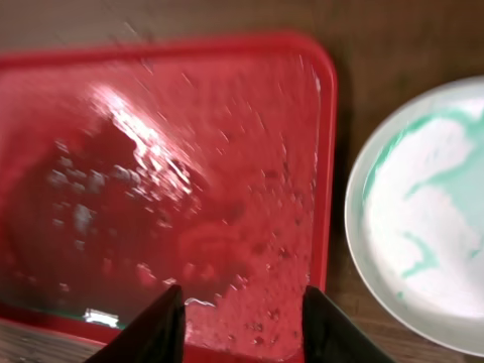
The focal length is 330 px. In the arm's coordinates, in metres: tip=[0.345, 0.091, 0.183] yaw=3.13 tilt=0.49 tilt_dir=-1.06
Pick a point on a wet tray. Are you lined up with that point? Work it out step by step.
Wet tray: pixel (148, 150)
Spot straight below the gripper: (301, 219)
Offset right in the image ≈ -0.149 m
Offset up in the image ≈ 0.061 m
Image right, in the arm's axes = (cos(yaw), sin(yaw)) = (cos(3.13), sin(3.13)) = (-1.000, 0.012)
Image up, in the arm's axes = (-sin(yaw), cos(yaw)) = (-0.012, -1.000)
Move = offset right × image right + offset up × image up = -0.149 × (-1.000, 0.012) + 0.061 × (-0.012, -1.000) = (0.148, -0.063) m
Goal = tip + move = (0.345, 0.091) + (0.148, -0.063) = (0.493, 0.028) m
Length of the move = √(0.148² + (-0.063)²) = 0.161 m
Lined up (within 0.02 m)? 0.161 ≥ 0.02, so no
